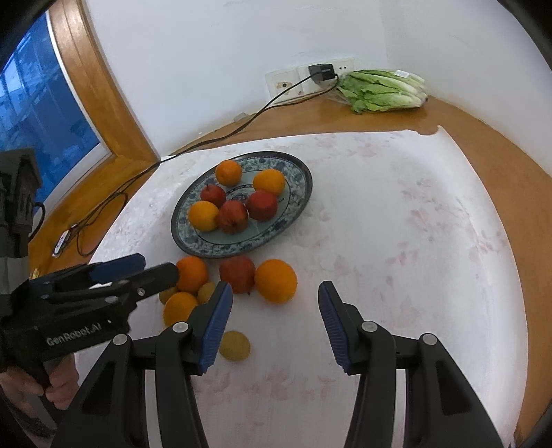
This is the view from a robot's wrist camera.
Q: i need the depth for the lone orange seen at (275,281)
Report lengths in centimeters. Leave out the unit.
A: 15.1
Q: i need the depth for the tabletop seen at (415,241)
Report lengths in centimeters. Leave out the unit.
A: 16.1
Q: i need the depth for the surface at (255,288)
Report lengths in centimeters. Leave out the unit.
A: 17.7
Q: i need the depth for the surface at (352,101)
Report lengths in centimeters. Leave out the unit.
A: 37.7
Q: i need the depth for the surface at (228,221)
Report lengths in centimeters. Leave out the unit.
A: 20.4
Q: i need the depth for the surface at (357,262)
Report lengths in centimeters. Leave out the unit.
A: 16.9
